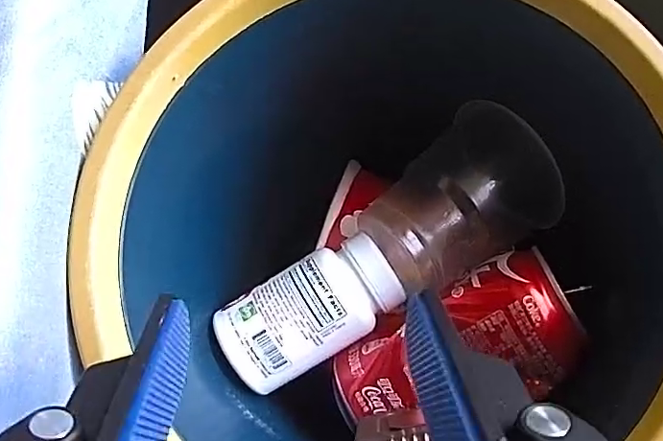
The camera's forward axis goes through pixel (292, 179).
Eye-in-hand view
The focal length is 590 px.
quick one: x, y, z of the white bottle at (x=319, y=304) from the camera in cm? axes x right, y down, z forward. -> (1.2, 5.8, 25.1)
